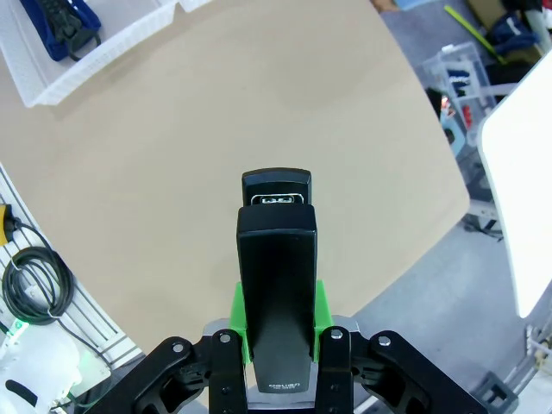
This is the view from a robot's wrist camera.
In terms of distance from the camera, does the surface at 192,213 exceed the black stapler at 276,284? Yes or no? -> yes
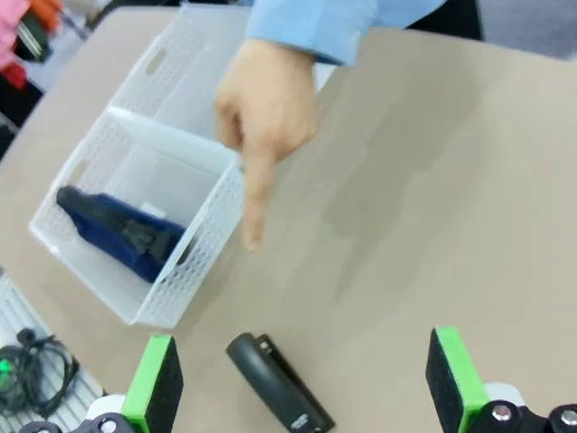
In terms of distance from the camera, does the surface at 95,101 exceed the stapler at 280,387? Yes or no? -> yes
